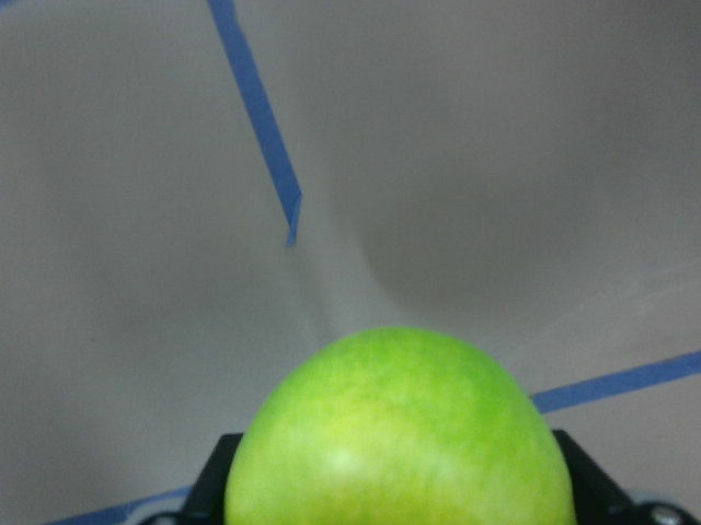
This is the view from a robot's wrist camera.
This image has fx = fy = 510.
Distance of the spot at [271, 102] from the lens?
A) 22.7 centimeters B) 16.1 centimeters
A) 22.7 centimeters
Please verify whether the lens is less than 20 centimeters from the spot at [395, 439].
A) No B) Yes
B) Yes
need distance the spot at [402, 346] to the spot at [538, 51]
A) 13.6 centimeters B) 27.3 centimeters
A) 13.6 centimeters
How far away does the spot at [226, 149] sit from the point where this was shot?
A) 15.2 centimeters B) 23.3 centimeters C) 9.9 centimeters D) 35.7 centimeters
B) 23.3 centimeters
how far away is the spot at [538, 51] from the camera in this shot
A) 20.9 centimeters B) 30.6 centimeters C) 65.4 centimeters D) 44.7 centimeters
A) 20.9 centimeters
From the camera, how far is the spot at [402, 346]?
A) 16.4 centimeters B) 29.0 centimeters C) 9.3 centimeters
A) 16.4 centimeters
